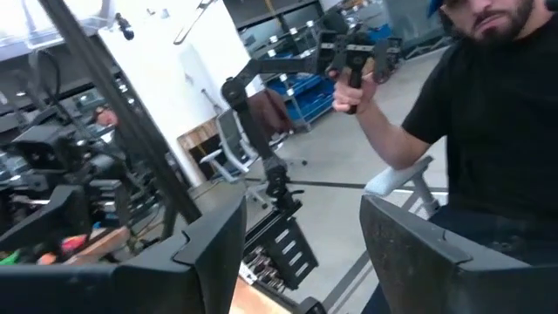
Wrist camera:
### Give me the range from the camera to the person located at (488, 131). Answer in a sentence.
The z-distance from the camera to the person located at (488, 131) is 2.1ft.

### Estimate how far from the lens pixel (414, 161) is. Answer in a sentence.
The depth of pixel (414, 161) is 2.8ft.

### In this picture, how far from the camera is pixel (365, 50)? Answer in a sentence.
The camera depth at pixel (365, 50) is 1.8ft.

### Is the camera more than 20ft away from pixel (170, 37)? Write 1 for yes and 0 for no.
0

### Depth estimate for pixel (176, 104), please. Answer in a sentence.
Pixel (176, 104) appears at a camera distance of 16.7ft.

### How far into the scene is pixel (49, 37), counting from the camera? Answer in a sentence.
The distance from the camera to pixel (49, 37) is 13.0ft.

